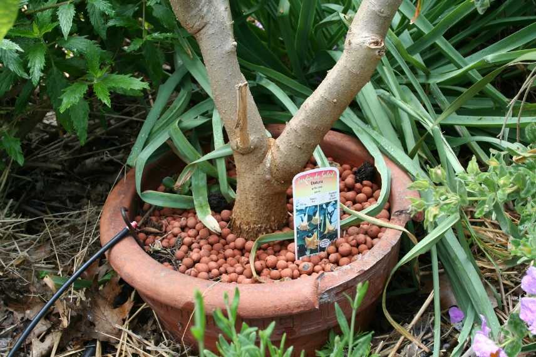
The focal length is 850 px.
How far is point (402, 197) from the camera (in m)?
1.186
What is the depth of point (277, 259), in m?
1.168
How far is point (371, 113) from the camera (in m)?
1.311
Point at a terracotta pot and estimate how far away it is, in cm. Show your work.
Position in the image: (258, 300)
Edges: (115, 268), (393, 265)
Size in the image = √((393 − 115)² + (268 − 265)²) = 278 px
Physical size ≈ 36.0 cm
Distance from the camera = focal length × physical size / size in the image = 850 × 36.0 / 278 = 110.1 cm
